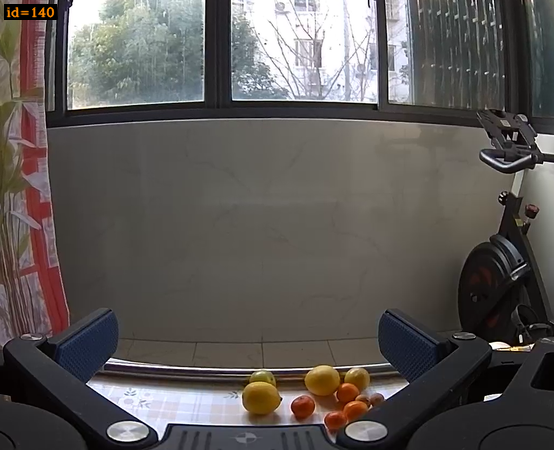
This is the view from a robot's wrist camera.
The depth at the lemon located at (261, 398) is 0.61 meters.
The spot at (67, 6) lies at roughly 1.51 meters from the camera.
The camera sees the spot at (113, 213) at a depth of 1.62 meters.
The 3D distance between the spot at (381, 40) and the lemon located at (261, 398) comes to 1.60 meters.
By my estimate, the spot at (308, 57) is 1.68 meters from the camera.
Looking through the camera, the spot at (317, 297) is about 1.76 meters away.
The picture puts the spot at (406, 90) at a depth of 1.75 meters.
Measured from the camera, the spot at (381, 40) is 1.65 meters away.
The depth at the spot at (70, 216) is 1.61 meters.
